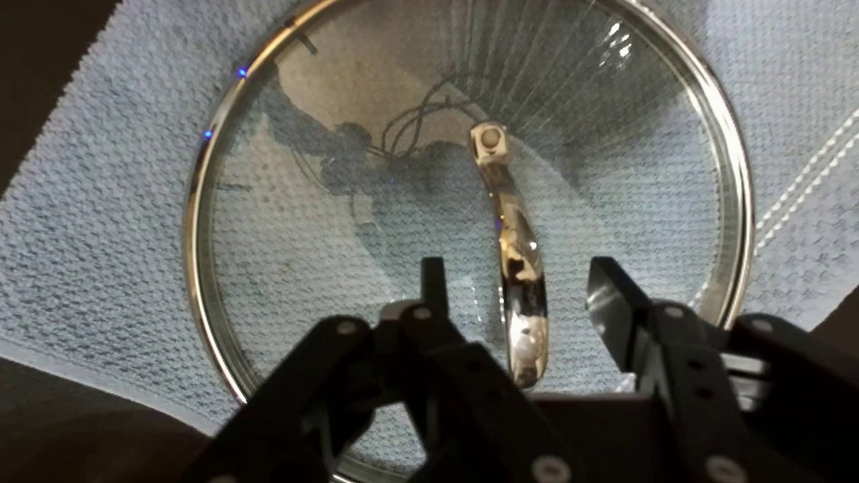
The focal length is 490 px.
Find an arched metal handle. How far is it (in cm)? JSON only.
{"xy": [527, 296], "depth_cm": 16.7}
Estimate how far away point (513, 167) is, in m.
0.221
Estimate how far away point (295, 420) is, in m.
0.088
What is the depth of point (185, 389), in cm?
22.5
